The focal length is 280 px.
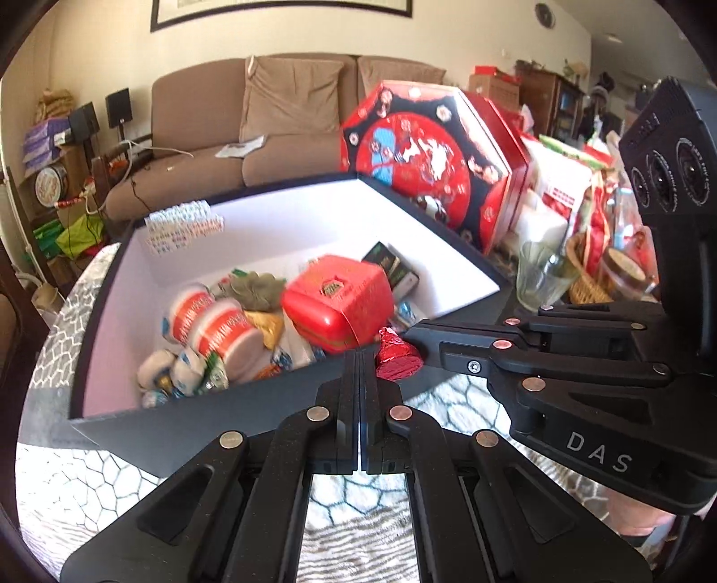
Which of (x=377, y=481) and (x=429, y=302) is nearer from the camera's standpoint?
(x=377, y=481)

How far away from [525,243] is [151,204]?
3.650ft

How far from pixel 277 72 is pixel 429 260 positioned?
4.616 ft

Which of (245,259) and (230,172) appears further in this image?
(230,172)

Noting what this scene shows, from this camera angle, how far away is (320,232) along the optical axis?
0.414 metres

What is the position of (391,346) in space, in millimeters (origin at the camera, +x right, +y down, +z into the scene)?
(14, 23, 108)

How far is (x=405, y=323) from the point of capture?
296 millimetres

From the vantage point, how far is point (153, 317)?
0.293 metres

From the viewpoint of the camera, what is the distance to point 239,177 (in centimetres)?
89.8

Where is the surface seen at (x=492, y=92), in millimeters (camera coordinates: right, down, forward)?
(972, -1410, 1439)

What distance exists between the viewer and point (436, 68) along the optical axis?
4.344 feet

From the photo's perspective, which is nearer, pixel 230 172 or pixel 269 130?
pixel 230 172

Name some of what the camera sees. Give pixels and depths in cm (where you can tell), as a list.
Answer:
- red tin (336, 301): 20.4 cm
- black box (188, 426): 11.9 cm
- wicker basket (583, 287): 29.2 cm
- cloth-covered bench (90, 485)
- glass tumbler (538, 278)
- dark packet (395, 269): 29.9 cm

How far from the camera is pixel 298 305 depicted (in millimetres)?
210

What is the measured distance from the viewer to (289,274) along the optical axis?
0.366 meters

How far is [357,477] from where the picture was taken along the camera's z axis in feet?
0.589

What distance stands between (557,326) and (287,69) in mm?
1568
